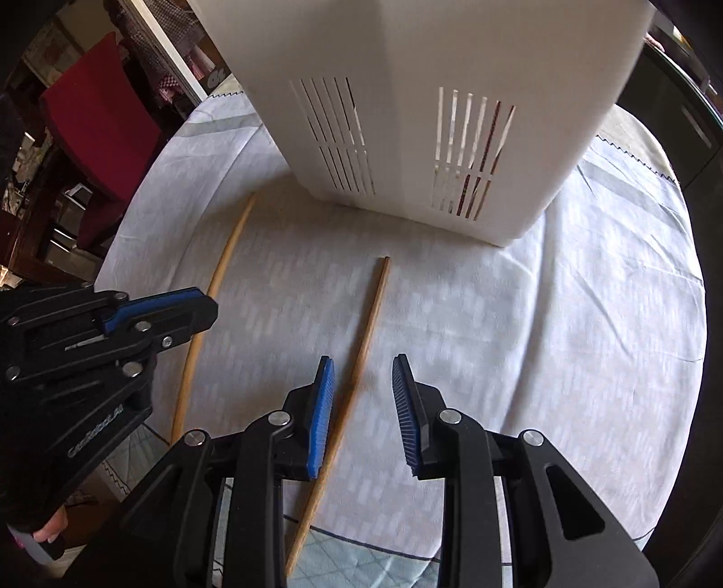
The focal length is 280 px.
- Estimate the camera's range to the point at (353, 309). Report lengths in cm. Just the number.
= 14.9
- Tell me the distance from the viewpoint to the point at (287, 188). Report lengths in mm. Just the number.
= 179
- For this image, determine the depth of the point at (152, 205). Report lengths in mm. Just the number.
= 212
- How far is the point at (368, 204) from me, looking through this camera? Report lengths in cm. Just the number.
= 15.4
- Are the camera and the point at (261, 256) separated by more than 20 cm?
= nope
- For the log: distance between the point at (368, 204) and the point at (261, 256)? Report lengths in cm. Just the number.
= 7.4
